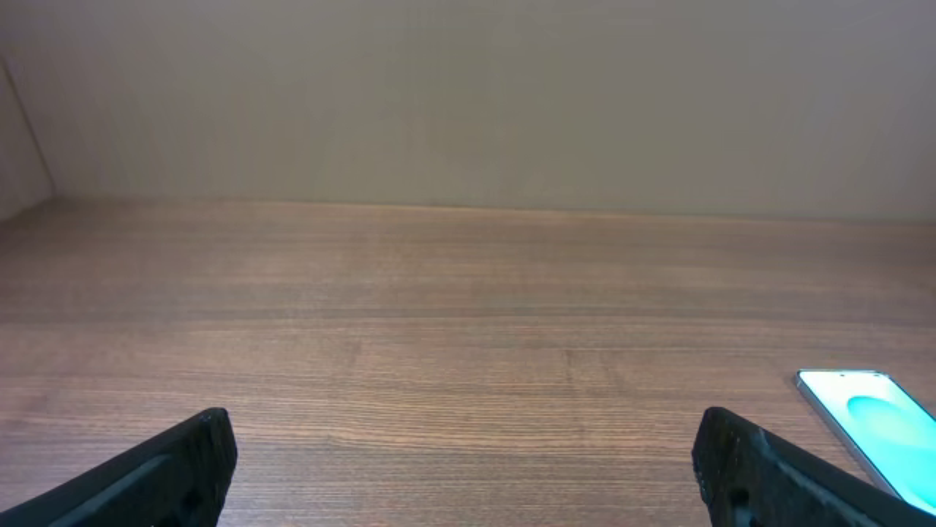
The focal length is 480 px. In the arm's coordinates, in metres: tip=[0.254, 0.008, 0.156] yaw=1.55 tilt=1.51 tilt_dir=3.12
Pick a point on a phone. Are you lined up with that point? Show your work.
Phone: at (875, 417)
Where the gripper would land, going straight down: below the image
Offset right in the image ≈ 0.283 m
Offset up in the image ≈ 0.162 m
Image right, in the arm's axes = (cos(yaw), sin(yaw)) = (cos(1.55), sin(1.55)) = (0.021, 1.000)
Image up, in the arm's axes = (-sin(yaw), cos(yaw)) = (-1.000, 0.021)
Move = offset right × image right + offset up × image up = 0.283 × (0.021, 1.000) + 0.162 × (-1.000, 0.021) = (-0.156, 0.286) m
Goal = tip + move = (0.254, 0.008) + (-0.156, 0.286) = (0.098, 0.294) m
Distance to move = √((-0.156)² + 0.286²) = 0.326 m
Lined up (within 0.02 m)? 0.326 ≥ 0.02, so no
